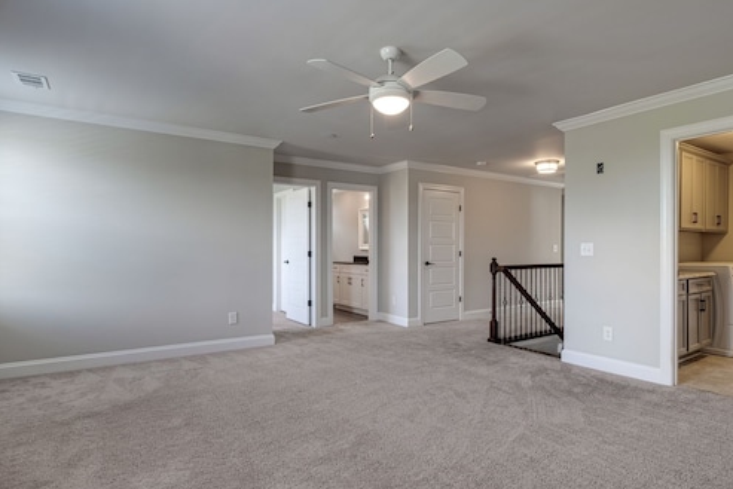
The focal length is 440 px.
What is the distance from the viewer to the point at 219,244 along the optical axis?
5.03 m

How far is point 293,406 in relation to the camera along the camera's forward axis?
3224 millimetres

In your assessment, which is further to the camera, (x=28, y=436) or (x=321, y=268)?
(x=321, y=268)

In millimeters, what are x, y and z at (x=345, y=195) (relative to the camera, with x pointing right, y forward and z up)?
(-411, 8895, 995)

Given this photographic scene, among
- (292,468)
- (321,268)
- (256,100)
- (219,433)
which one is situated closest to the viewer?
(292,468)

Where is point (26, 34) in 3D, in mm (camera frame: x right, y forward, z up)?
(-2111, 2785, 1302)

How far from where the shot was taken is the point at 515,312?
7140 millimetres

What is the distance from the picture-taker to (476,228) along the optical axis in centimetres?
726

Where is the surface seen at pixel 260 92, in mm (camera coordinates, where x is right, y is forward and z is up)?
(-879, 3693, 1270)

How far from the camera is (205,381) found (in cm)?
386

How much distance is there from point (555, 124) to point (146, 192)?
14.1 ft

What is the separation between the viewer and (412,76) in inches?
101

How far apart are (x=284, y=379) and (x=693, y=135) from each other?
4.01 meters

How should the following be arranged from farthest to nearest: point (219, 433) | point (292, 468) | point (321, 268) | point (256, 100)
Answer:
point (321, 268)
point (256, 100)
point (219, 433)
point (292, 468)

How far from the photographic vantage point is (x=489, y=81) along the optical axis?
3.37 meters

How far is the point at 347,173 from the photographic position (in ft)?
22.2

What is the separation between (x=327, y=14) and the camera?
245cm

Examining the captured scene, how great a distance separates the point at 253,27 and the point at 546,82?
87.2 inches

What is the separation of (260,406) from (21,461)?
4.47ft

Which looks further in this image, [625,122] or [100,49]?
[625,122]

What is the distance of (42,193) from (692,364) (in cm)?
650

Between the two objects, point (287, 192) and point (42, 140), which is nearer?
point (42, 140)

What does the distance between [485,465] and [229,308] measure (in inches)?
140
